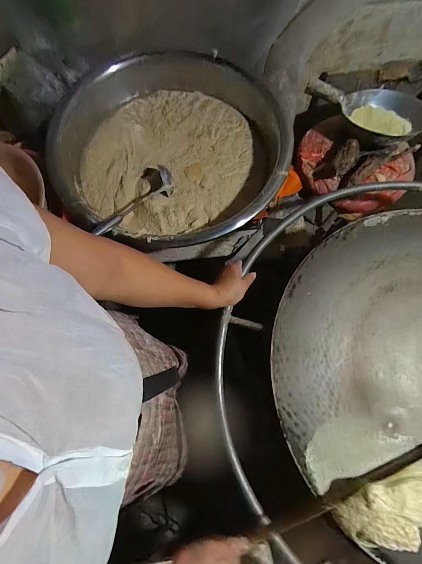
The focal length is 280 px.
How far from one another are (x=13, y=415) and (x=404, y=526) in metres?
0.517

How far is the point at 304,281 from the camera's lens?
1.784ft

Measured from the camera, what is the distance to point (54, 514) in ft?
0.636

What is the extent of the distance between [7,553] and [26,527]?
0.54 inches

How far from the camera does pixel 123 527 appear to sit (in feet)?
3.574

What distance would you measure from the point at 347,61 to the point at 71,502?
3.979 ft

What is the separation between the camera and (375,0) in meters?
0.733

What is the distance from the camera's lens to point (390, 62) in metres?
0.920

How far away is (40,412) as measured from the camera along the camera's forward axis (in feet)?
0.634

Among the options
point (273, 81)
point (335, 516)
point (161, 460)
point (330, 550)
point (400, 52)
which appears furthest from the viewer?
point (400, 52)

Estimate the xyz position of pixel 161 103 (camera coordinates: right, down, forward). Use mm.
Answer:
(-148, -535, 847)

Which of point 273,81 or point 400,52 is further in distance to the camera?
point 400,52

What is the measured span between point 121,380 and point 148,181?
25.62 inches

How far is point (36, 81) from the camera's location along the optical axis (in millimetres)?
732

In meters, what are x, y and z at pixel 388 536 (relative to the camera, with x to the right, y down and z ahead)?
(0.247, 0.354, 0.389)

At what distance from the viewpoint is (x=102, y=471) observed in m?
0.226

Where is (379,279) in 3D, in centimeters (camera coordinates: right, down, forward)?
(32.4, -0.4, 54.2)

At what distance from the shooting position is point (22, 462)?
18.1 centimetres

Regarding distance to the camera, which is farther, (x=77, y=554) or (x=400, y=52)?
(x=400, y=52)

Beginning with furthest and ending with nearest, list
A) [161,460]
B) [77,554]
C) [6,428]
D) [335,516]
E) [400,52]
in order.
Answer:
1. [400,52]
2. [161,460]
3. [335,516]
4. [77,554]
5. [6,428]

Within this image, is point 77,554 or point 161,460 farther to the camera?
point 161,460

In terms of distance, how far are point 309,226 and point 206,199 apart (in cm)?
77.9

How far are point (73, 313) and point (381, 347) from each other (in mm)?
510
